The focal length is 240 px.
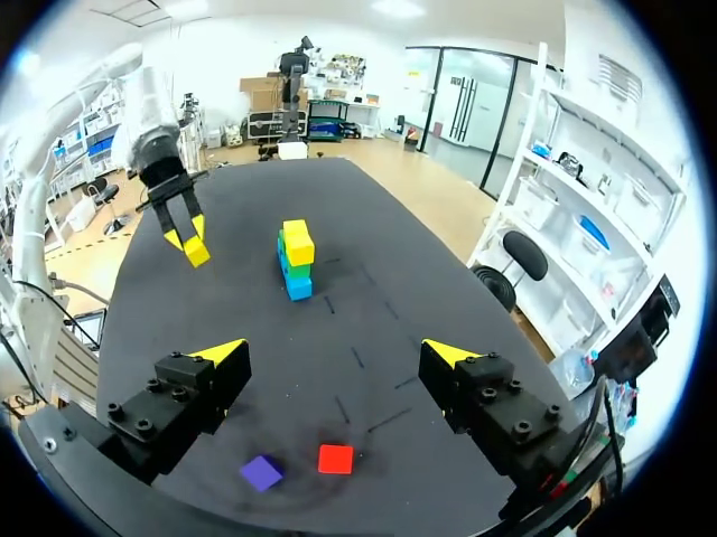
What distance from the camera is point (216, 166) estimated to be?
2.645 meters

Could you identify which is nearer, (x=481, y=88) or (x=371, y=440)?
(x=371, y=440)

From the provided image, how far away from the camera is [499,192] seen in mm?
2927

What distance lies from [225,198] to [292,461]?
0.566m

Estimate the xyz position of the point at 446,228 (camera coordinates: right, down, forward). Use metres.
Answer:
(0.967, -0.309, 2.081)

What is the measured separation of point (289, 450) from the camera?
183 mm

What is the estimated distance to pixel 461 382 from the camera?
0.067m

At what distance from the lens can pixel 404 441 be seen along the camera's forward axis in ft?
0.659

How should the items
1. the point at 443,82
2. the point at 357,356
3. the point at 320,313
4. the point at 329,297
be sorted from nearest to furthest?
the point at 357,356 < the point at 320,313 < the point at 329,297 < the point at 443,82

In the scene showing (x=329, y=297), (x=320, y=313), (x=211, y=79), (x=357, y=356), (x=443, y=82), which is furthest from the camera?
(x=443, y=82)

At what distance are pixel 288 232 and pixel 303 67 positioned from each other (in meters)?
2.561

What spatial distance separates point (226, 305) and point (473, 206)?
299.9 cm

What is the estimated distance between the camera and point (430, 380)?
0.303 feet

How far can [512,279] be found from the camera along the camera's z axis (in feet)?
4.095

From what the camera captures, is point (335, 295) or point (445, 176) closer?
point (335, 295)

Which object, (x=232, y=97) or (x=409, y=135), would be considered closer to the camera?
(x=232, y=97)

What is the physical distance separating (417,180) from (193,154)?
290.4 centimetres

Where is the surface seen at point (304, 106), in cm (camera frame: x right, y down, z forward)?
(-60.8, -236.9, 302.8)

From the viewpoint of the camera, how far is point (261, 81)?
279.6 centimetres

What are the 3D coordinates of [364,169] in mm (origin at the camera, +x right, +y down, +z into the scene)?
(270, -1205, 2931)

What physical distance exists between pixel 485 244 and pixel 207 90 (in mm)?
4381

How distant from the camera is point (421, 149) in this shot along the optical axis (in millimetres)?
4107

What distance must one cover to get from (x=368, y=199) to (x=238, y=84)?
3993 mm
